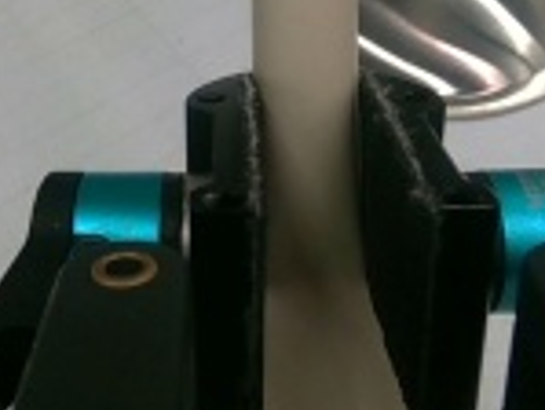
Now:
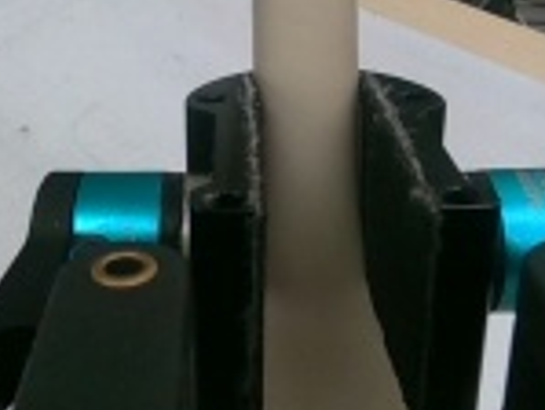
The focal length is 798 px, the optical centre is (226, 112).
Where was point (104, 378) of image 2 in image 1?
on the gripper
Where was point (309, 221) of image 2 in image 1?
moved
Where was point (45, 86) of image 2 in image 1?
out of view
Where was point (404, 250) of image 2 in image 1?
on the gripper
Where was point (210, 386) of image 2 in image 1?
on the gripper
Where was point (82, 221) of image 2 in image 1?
on the gripper
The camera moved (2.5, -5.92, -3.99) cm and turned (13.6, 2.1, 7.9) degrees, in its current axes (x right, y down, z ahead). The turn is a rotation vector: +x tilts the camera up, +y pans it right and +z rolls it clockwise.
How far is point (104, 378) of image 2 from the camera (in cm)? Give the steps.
Same point in image 1: it moves with the camera, so can't triangulate
Estimated depth ≈ 5.5 cm
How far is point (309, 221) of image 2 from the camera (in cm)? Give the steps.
Same point in image 1: it moved, so can't triangulate
Estimated depth ≈ 11.4 cm
